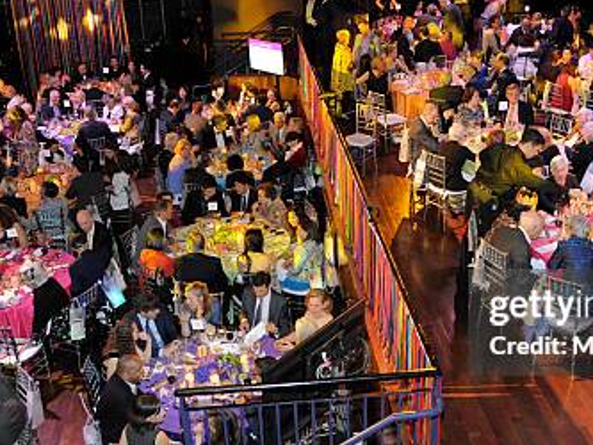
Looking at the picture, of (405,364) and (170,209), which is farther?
(170,209)

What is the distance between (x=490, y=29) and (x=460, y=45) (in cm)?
85

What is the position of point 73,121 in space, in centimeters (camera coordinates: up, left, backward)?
(151, 330, -1251)

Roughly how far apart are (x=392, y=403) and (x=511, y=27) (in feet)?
42.3

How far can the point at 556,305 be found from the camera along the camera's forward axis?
646cm

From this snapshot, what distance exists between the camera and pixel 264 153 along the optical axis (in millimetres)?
10742

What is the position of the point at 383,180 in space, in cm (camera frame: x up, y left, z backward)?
(55, -116, -1076)

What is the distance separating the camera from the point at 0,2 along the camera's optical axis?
1737cm

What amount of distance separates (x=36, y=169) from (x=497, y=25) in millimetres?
9440

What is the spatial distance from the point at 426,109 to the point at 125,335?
5242mm

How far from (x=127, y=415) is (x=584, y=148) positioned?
5735 mm

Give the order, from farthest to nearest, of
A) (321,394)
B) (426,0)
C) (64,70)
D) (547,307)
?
(426,0) → (64,70) → (547,307) → (321,394)

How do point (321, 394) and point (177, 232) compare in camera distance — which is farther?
point (177, 232)

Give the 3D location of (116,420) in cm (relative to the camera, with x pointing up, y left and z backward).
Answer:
(-134, 120, -570)

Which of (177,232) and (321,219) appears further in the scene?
(321,219)

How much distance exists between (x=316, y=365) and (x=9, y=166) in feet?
23.0

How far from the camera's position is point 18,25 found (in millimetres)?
17672

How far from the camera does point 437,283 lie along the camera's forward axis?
7.96 metres

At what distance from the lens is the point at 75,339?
7.78 metres

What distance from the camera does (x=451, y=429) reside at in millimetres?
5861

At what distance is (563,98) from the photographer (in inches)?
462

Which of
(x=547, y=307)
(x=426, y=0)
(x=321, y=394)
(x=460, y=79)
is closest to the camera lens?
(x=321, y=394)

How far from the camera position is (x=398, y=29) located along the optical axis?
16058 millimetres
